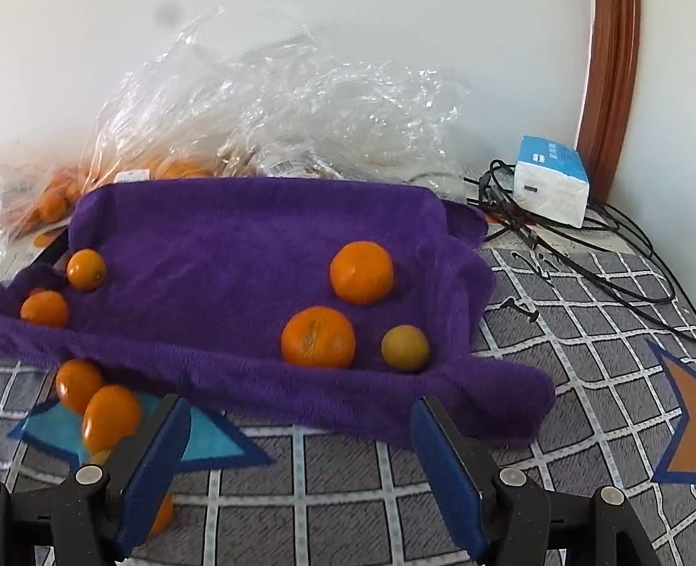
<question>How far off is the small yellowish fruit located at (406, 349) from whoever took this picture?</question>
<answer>200 mm.</answer>
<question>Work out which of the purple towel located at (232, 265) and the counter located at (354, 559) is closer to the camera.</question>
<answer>The counter.</answer>
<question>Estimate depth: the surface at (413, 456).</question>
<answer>175 mm.</answer>
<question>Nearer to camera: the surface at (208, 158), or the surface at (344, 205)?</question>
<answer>The surface at (344, 205).</answer>
